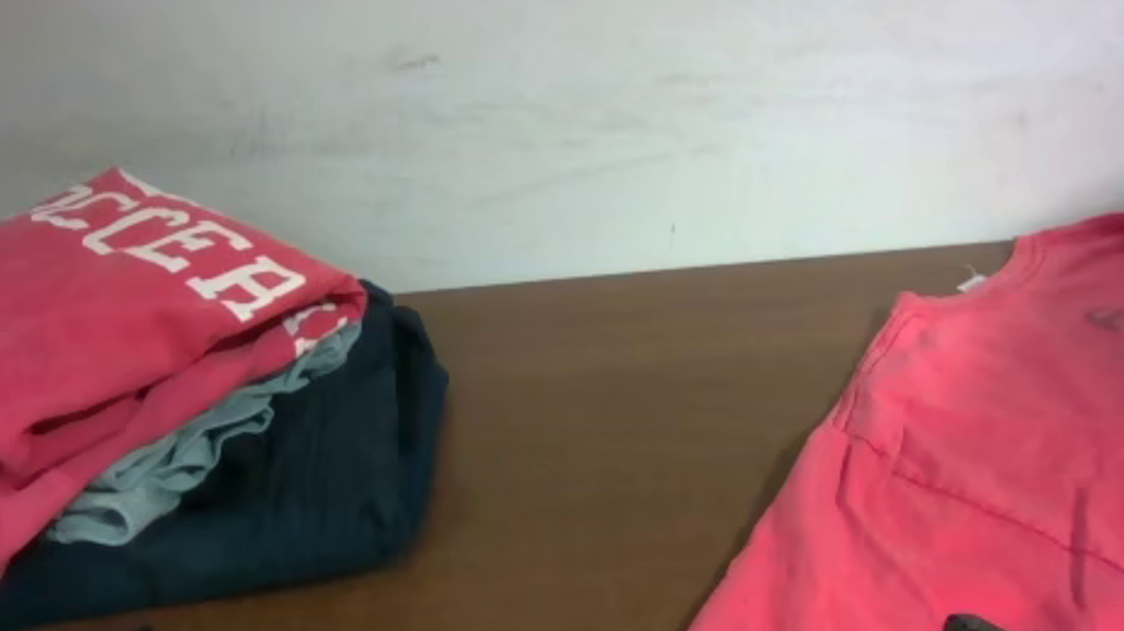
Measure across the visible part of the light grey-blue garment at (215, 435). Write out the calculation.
True size ≈ 17.8 cm
Edge pixels: (66, 541), (356, 336)
Size in the image = sqrt((356 - 66)^2 + (541 - 336)^2) = 355 px
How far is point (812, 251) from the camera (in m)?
0.640
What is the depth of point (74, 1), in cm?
50.7
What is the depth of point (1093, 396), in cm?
43.7
